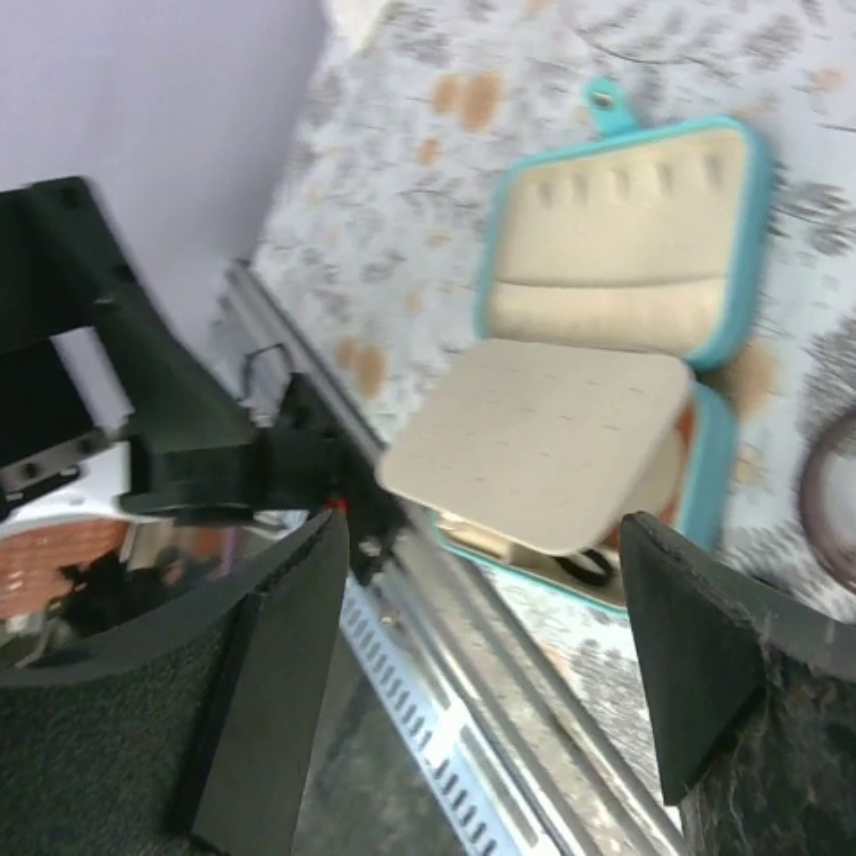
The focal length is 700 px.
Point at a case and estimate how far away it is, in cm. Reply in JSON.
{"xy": [575, 419], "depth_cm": 30.7}
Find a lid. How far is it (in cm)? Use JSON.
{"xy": [535, 441], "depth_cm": 31.3}
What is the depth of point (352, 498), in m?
0.51
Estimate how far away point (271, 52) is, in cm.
63.5
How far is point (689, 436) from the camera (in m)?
0.29
